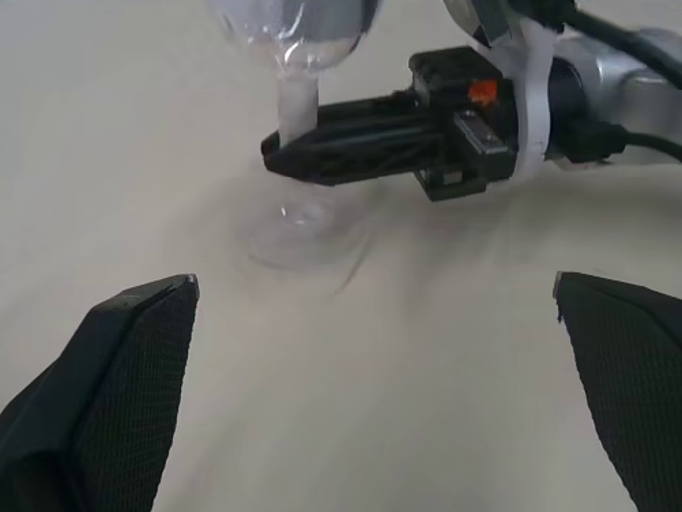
Query: Can you tell how much farther the camera is from the spot at (519,140) than from the spot at (277,34)? Answer in a sentence.
Result: My estimate is 3.9 centimeters.
Query: What's the z-distance of the spot at (543,23) from the camera? Tell me briefly.
Result: Roughly 18.5 centimeters.
Query: Compute the norm of the vector from the spot at (467,249) to the spot at (519,140). Tell me briefly.
Result: About 7.7 centimeters.
Query: If I'm looking through this camera, how far away is the spot at (413,309)? Tell me briefly.
Result: 26.2 centimeters or so.
Query: Tell me the distance from the viewpoint to the spot at (211,215). Tell me briefly.
Result: Around 30.9 centimeters.
Query: Find the distance between the spot at (467,249) and the camera. Tell me briefly.
Result: Roughly 29.0 centimeters.
Query: The spot at (383,402) — depth? Answer in a sentence.
Result: I'd say 22.6 centimeters.
